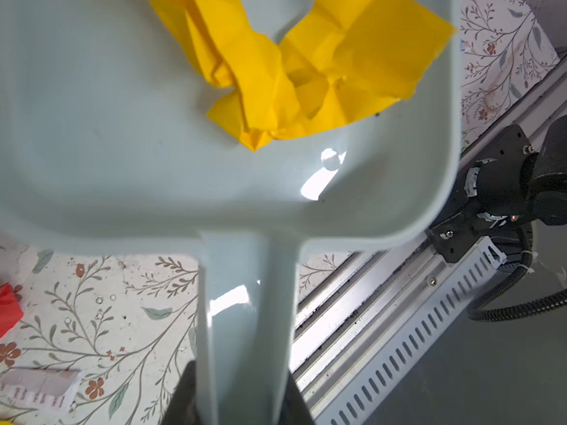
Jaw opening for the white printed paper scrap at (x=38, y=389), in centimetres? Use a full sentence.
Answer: For the white printed paper scrap at (x=38, y=389), the width is 3.1 centimetres.
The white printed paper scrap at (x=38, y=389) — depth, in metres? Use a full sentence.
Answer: The white printed paper scrap at (x=38, y=389) is at a depth of 0.272 metres.
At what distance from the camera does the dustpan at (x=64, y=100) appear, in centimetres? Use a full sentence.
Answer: Along the camera's viewing axis, the dustpan at (x=64, y=100) is 9.3 centimetres out.
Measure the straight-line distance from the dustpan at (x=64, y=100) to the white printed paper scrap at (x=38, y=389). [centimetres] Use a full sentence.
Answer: distance from the dustpan at (x=64, y=100) to the white printed paper scrap at (x=38, y=389) is roughly 27.7 centimetres
